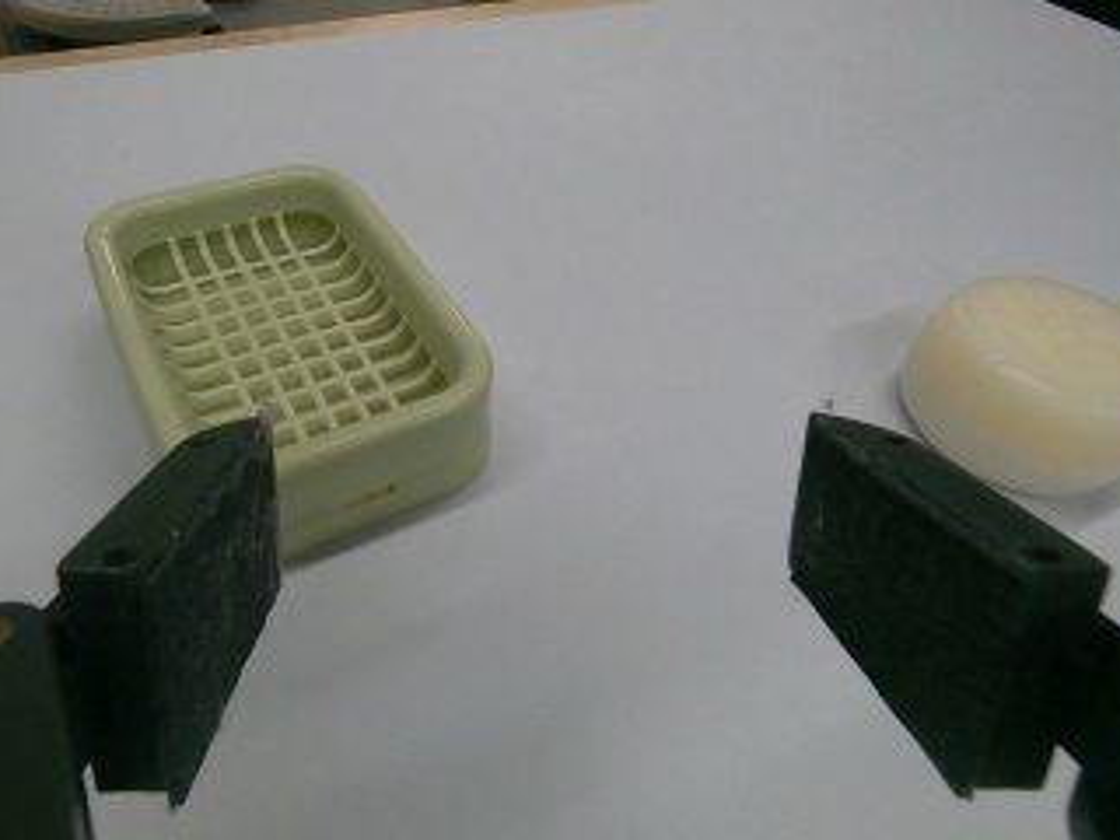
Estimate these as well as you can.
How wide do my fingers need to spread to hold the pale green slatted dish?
8.2 centimeters
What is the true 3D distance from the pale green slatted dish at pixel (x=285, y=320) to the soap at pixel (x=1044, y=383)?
20.9 centimeters
